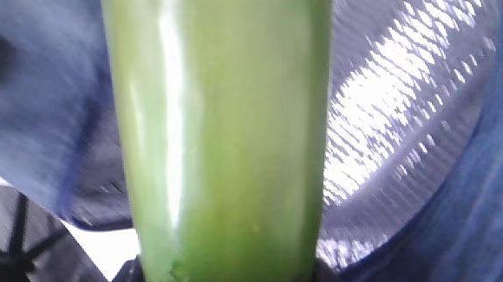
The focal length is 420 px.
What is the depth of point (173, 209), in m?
0.084
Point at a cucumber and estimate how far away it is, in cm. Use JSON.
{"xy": [220, 80], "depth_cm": 7.3}
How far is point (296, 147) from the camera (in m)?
0.083
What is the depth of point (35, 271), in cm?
194.3
